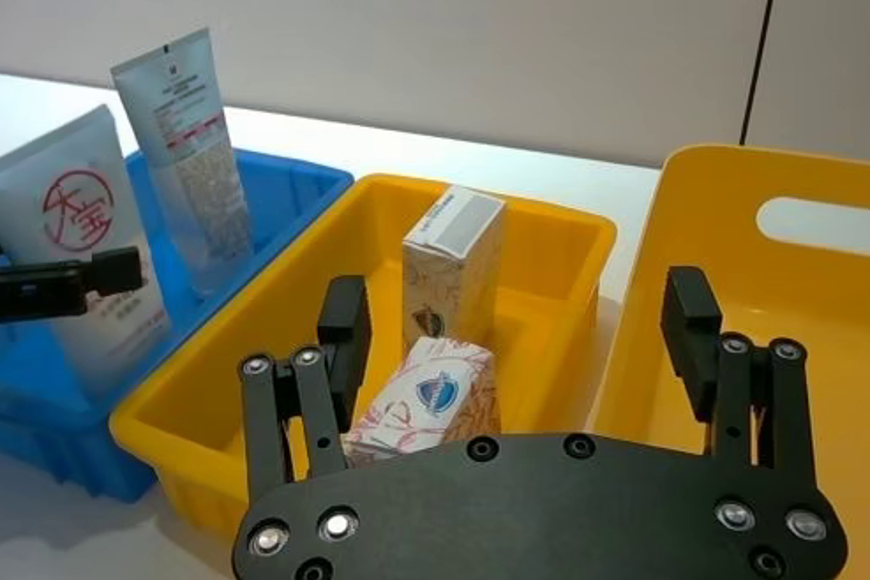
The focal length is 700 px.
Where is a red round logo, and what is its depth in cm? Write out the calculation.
Position in the image: (76, 207)
Edge pixels: (43, 210), (112, 210)
Size in the image = 112 - 43 = 69 px
Real size ≈ 3.1 cm
Depth = focal length × real size / size in the image = 700 × 3.1 / 69 = 31.4 cm
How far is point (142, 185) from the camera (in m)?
0.52
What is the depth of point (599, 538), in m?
0.11
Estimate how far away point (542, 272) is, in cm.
46.7
